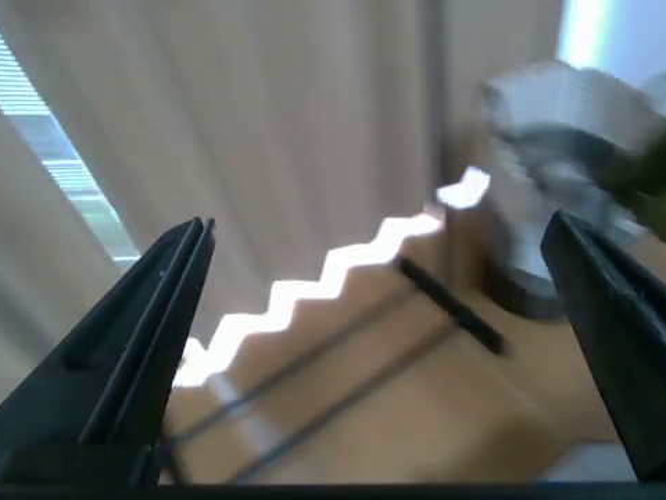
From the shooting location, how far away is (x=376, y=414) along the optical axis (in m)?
0.977

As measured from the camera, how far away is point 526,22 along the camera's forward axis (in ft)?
3.924

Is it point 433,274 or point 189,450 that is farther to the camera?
point 433,274

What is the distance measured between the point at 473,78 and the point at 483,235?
447 mm

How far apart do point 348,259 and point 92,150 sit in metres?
0.701

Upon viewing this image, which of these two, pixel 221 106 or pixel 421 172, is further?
pixel 421 172

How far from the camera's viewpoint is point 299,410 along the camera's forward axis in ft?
3.329

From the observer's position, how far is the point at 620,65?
1254mm

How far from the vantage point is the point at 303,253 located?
3.812 feet

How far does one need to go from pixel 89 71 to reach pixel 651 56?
4.371ft

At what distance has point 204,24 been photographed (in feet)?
2.496

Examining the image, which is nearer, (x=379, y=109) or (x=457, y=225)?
(x=379, y=109)

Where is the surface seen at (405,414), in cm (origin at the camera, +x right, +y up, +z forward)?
(15.2, -34.7, 96.5)

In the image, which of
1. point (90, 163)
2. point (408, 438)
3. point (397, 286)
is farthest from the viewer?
point (397, 286)

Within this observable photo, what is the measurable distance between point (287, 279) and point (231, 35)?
23.80 inches

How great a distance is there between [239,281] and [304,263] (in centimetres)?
17.8

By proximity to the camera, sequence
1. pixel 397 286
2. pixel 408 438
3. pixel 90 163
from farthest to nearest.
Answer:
pixel 397 286 > pixel 408 438 > pixel 90 163

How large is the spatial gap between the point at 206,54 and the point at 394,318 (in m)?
0.713

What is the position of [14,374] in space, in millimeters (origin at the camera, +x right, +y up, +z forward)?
(-637, -248, 918)

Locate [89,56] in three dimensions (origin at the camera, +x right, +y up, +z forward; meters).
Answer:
(-0.377, 0.300, 0.706)

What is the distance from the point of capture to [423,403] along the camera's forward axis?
0.974 meters

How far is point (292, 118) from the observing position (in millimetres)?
948

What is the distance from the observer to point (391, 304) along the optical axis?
1160 mm
